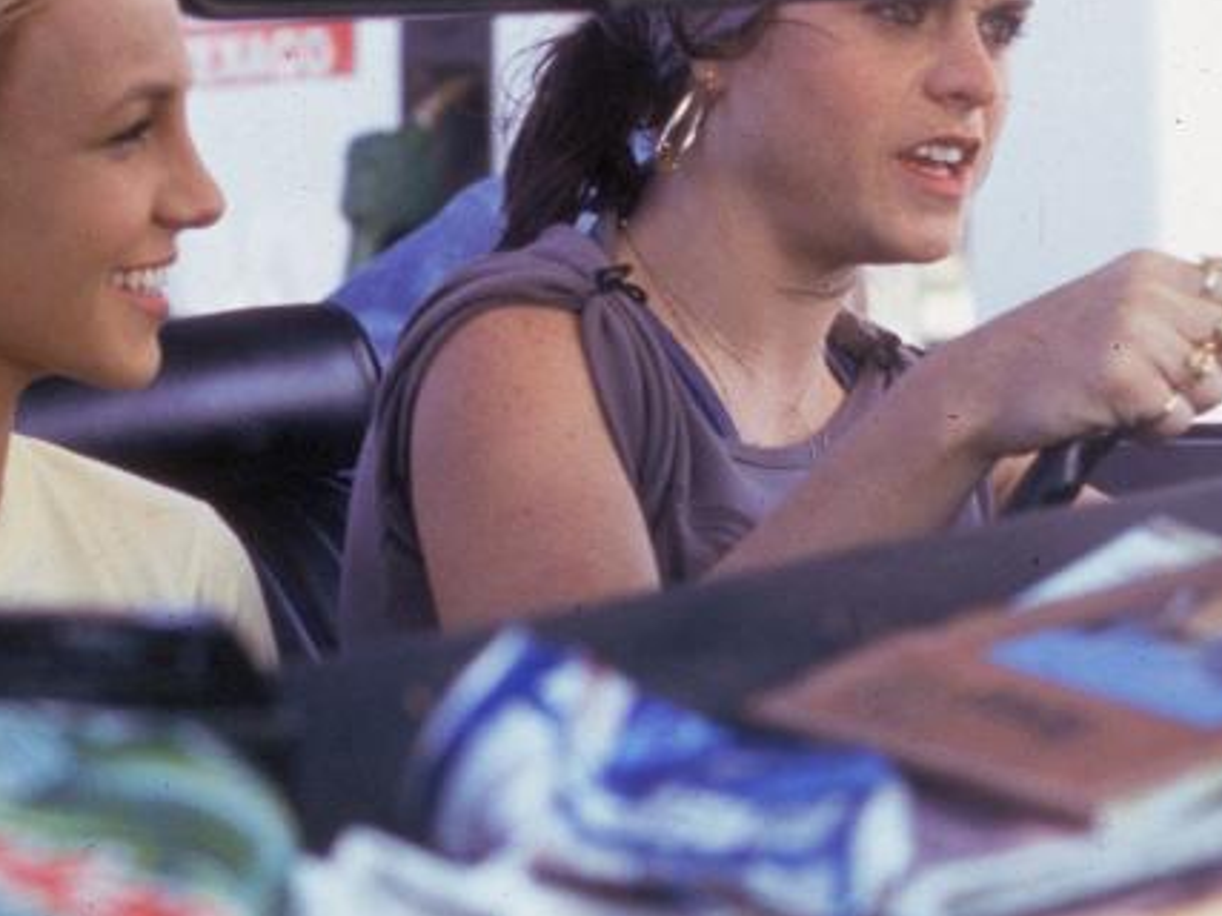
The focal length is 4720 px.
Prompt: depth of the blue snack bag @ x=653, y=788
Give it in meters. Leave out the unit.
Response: 1.74

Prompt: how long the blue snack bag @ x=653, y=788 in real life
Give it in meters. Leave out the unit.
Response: 0.19

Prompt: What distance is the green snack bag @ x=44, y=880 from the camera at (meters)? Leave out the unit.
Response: 1.59

